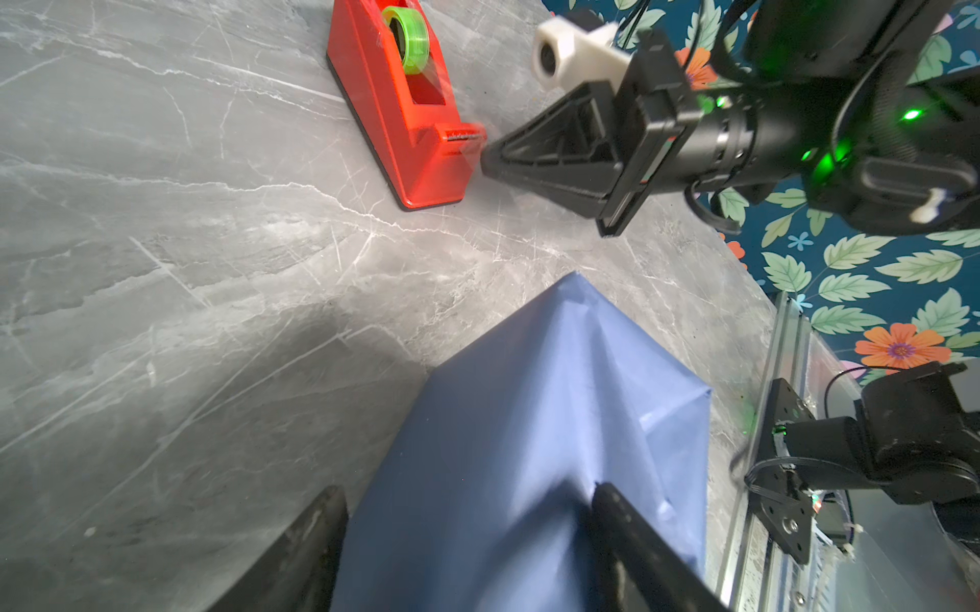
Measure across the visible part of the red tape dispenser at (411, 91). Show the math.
Real size ~ 7.7 cm
Opposite edges: (357, 120), (447, 74)
Size in pixels = sqrt((447 - 357)**2 + (120 - 74)**2) = 101 px
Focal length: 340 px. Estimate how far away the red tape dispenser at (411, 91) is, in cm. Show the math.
Distance = focal length * real size / size in pixels = 340 * 7.7 / 101 = 25.9 cm
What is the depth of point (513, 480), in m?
0.087
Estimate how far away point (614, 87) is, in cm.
22.5
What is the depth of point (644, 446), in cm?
10.4
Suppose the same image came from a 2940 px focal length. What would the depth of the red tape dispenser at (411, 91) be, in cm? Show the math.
Distance = focal length * real size / size in pixels = 2940 * 7.7 / 101 = 224.1 cm
